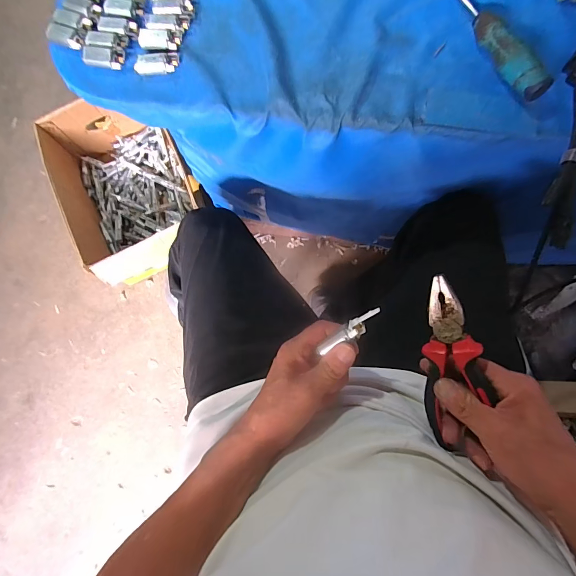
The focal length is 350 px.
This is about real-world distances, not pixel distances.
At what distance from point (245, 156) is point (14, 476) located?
3.431ft

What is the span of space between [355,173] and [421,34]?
0.547 ft

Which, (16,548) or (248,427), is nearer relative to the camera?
(248,427)

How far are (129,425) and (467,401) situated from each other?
90.7cm

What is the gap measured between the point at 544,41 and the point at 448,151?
14.4 centimetres

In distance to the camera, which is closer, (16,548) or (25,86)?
(16,548)

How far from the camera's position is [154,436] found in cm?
92.3

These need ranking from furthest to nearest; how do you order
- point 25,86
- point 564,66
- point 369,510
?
point 25,86
point 564,66
point 369,510

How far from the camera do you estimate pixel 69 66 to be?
0.401m

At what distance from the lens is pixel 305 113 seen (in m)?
0.378

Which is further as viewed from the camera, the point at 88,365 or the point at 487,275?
the point at 88,365

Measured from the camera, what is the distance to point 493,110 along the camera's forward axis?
1.203 feet

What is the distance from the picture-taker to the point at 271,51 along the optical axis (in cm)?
37.8

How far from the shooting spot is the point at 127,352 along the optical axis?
38.66 inches

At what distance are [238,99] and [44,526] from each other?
113.4 cm

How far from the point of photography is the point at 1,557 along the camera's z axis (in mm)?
887

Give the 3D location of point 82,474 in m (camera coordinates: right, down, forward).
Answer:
(-0.542, 0.492, 0.934)

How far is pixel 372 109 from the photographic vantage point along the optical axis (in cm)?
37.3

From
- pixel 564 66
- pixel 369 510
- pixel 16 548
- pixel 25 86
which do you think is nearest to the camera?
pixel 369 510

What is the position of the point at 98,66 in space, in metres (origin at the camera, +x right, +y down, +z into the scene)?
(-0.210, -0.245, 0.392)

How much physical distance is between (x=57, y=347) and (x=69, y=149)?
558 millimetres

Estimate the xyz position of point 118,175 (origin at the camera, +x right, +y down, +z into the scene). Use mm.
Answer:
(-498, -329, 1037)

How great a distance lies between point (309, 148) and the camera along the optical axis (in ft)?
1.350
